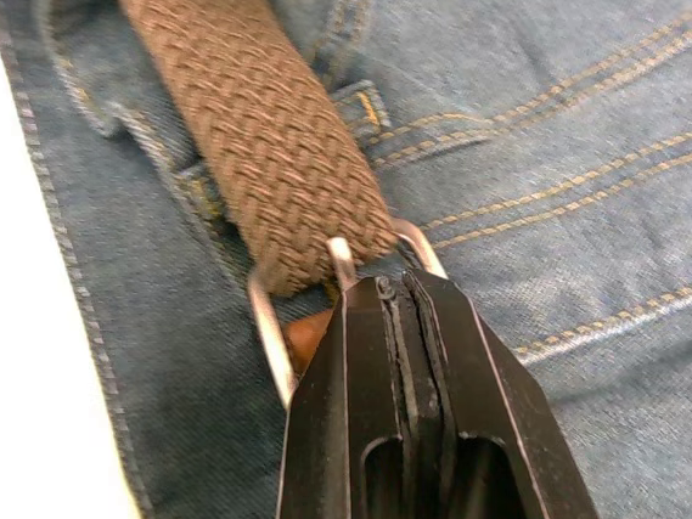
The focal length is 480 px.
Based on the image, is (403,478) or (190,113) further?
(190,113)

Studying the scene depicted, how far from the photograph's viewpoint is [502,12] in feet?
0.50

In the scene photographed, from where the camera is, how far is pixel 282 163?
0.320ft

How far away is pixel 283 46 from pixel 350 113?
0.96 inches

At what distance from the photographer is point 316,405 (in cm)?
6.1

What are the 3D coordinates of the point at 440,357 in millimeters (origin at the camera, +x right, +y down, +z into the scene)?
(13, 13, 65)

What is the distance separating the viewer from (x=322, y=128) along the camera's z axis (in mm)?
103

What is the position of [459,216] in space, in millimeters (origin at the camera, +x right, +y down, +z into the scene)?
(30, -11, 126)

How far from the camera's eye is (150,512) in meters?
0.10

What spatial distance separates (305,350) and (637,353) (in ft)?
0.28

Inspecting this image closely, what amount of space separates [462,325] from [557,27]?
0.414ft

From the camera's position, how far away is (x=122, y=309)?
113 mm

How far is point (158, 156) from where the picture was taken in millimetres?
116

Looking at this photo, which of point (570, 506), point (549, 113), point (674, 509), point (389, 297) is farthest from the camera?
point (549, 113)

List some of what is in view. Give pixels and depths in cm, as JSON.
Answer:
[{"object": "silver rectangular buckle", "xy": [277, 333], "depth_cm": 9.7}]

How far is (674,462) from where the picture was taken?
0.11 meters

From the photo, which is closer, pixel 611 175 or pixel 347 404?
pixel 347 404

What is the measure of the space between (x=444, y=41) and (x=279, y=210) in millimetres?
89
